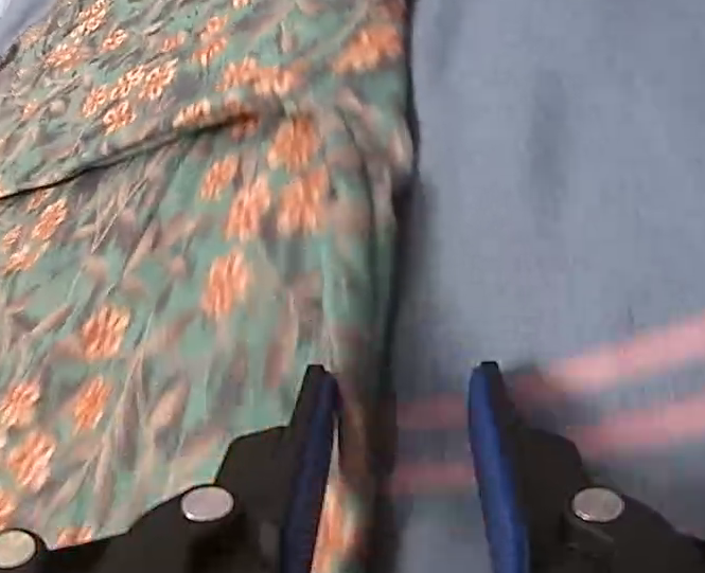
[request] Give me the depth of the surface at column 477, row 418. (in centimeters)
[reply] 10.4
[request] Which one is more distant from the lens: the surface at column 274, row 24 or the surface at column 665, row 278?
[reply] surface at column 274, row 24
[request] Guess how far the surface at column 250, row 336 is from the lens. (in centimeters)
[reply] 16.1
[request] what's the real distance the surface at column 250, row 336 to the surface at column 274, row 24
(in centimeters)
[reply] 12.4
[request] Guess how far the surface at column 701, row 81 is from the lens. (in centimeters)
[reply] 11.9
[request] What distance is the surface at column 201, row 179 from the camera at, in centimeters?
[reply] 20.8
[request] Give me the range from the camera to the surface at column 407, row 225. (in centimeters)
[reply] 14.8
[request] Tell me the distance between the surface at column 407, row 225 and the surface at column 701, row 81. (in centimeters)
[reply] 7.4
